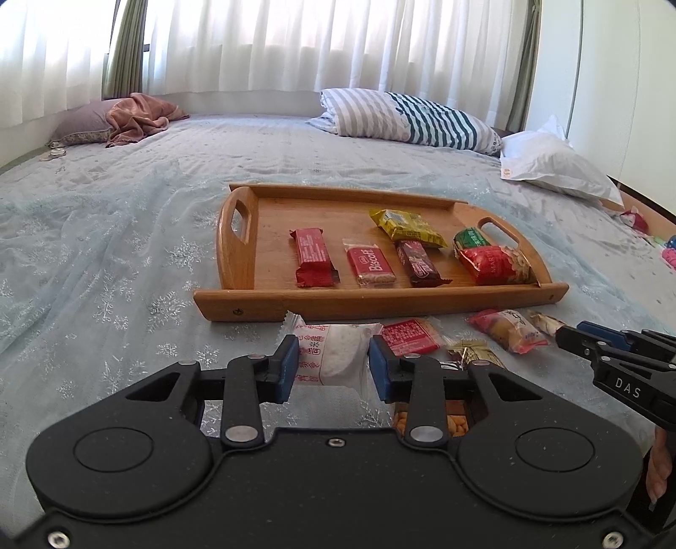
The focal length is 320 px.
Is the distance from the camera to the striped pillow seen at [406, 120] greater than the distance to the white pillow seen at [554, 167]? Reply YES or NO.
YES
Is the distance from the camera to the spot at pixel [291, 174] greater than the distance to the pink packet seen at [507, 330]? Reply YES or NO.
YES
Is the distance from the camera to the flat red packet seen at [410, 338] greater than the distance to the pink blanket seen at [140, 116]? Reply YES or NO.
NO
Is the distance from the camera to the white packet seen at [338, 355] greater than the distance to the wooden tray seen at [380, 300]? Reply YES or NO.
NO
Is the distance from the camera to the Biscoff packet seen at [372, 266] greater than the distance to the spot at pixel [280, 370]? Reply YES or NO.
YES
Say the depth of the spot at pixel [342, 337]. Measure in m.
0.155 m
